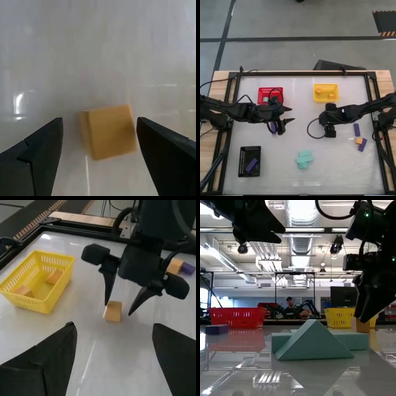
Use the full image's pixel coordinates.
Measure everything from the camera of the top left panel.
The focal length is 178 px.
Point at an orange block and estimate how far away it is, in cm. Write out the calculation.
Pixel: (109, 130)
Endpoints: (103, 107), (112, 156)
Apparent size = sqrt((112 - 103)^2 + (156 - 107)^2) = 50 px
Real size ≈ 2.8 cm
Depth = focal length * real size / apparent size = 178 * 2.8 / 50 = 10.0 cm
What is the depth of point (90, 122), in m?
0.096
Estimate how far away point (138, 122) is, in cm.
10.6
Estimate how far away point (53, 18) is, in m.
0.135
